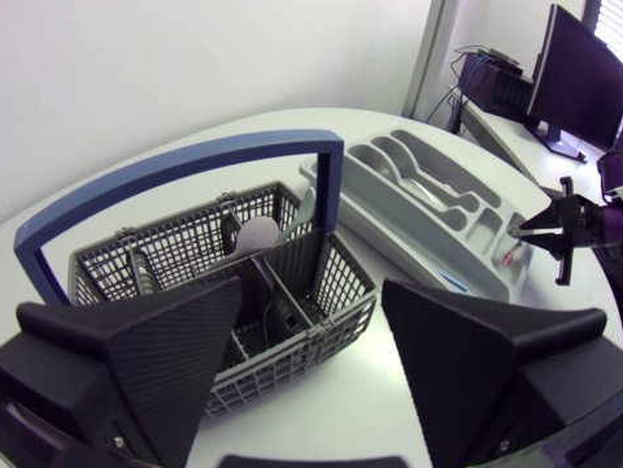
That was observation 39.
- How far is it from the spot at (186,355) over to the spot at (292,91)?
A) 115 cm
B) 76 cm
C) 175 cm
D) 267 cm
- B)
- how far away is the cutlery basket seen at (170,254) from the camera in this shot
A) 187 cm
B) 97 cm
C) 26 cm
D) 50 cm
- C)
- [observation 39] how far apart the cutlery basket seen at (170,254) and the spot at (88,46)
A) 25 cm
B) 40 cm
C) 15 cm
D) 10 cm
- B)
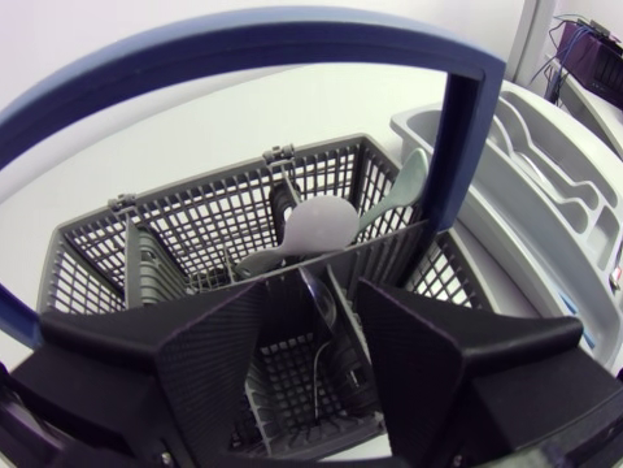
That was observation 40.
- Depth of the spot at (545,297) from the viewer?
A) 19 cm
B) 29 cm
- A)
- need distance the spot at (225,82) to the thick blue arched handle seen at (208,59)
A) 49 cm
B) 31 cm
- A)
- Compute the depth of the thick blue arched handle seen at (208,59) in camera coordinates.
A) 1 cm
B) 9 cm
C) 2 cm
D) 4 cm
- D)
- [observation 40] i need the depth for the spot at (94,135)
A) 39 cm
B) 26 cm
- A)
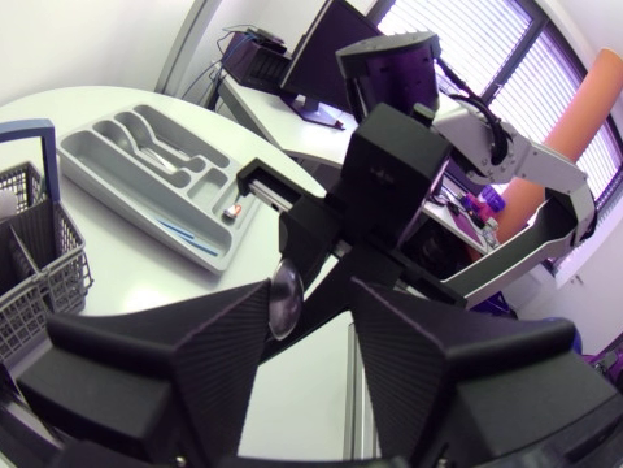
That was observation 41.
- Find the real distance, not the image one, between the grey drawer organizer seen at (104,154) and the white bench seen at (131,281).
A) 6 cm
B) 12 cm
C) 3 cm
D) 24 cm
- D)
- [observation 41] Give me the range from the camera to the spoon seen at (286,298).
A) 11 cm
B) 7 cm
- A)
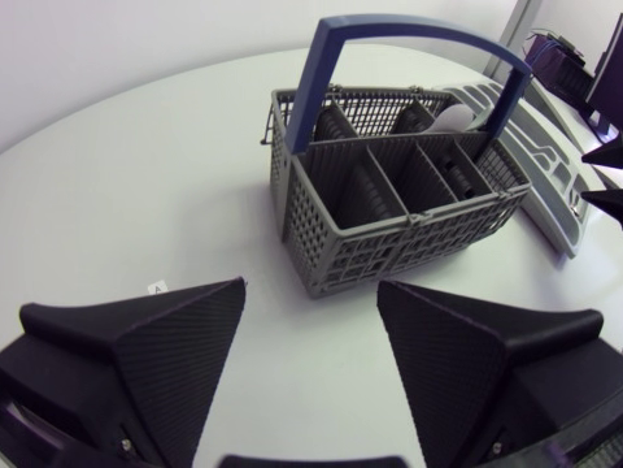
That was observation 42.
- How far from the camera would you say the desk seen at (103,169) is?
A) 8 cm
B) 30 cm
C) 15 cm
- B)
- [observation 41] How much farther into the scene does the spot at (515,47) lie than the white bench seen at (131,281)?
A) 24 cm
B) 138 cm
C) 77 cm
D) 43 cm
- B)
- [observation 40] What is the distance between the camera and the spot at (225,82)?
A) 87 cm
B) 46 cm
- B)
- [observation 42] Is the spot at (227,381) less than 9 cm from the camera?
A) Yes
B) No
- B)
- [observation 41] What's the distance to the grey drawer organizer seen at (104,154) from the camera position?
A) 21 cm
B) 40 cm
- B)
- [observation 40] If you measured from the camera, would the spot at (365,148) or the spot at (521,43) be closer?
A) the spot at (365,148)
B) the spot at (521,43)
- A)
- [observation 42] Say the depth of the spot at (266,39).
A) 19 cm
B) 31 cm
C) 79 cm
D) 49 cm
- D)
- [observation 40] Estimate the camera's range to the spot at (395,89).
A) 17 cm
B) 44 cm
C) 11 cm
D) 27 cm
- B)
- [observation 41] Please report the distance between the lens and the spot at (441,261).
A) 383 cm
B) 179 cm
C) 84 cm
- B)
